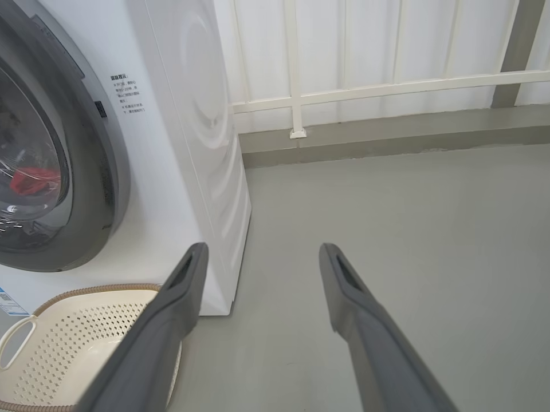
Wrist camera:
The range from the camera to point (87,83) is 331mm.
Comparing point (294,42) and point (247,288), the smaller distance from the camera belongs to point (247,288).
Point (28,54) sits 275mm from the camera.
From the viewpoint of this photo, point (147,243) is 481mm away.
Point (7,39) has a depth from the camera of 269mm.
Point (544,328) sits 507mm from the camera.
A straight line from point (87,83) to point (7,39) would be 85mm long.
